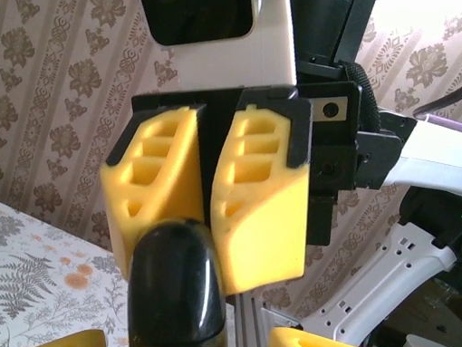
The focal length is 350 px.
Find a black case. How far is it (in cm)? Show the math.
Pixel: (177, 332)
Endpoints: (127, 328), (225, 322)
Apparent size = sqrt((225 - 127)^2 + (328 - 322)^2) = 98 px
Physical size: about 2.0 cm
Depth = focal length * physical size / apparent size = 350 * 2.0 / 98 = 7.1 cm
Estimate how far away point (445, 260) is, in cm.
38.5
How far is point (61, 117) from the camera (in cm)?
71.6
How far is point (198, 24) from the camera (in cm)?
13.2
